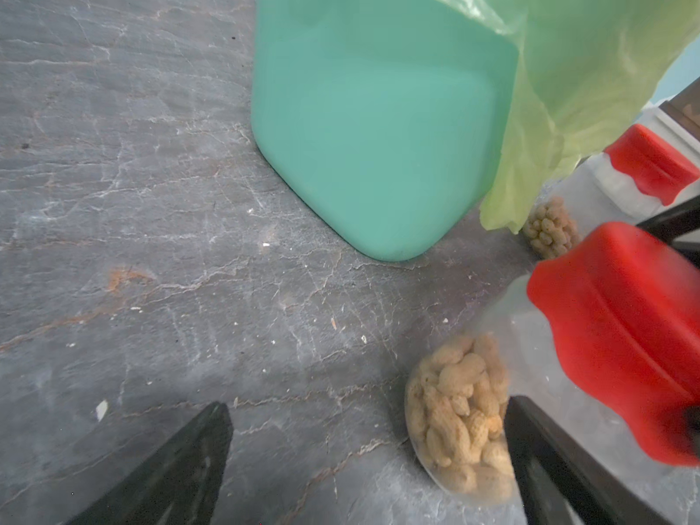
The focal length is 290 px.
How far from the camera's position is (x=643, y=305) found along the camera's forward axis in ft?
0.249

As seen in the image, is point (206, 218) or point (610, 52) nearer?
point (610, 52)

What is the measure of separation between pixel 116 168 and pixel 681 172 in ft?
1.343

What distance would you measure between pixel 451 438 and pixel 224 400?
4.13 inches

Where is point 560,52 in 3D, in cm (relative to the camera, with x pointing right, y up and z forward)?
(7.0, 6.6, 9.3)

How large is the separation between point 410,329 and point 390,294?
0.027 metres

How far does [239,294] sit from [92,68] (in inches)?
7.96

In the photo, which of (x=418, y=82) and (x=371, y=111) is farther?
(x=371, y=111)

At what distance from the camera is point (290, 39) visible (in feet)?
0.499

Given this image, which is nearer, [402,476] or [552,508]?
[552,508]

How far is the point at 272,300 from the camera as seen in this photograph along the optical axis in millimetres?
178

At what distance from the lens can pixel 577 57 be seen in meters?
0.093

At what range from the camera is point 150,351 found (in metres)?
0.143

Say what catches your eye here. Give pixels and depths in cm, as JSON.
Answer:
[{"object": "peanuts", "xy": [457, 422], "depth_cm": 12.7}, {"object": "bin", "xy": [372, 136], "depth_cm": 15.3}]

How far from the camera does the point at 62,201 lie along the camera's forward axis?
164 mm

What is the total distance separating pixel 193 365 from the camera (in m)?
0.146

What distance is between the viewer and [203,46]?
11.34 inches

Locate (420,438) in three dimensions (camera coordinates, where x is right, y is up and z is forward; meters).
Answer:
(0.035, -0.080, 0.144)
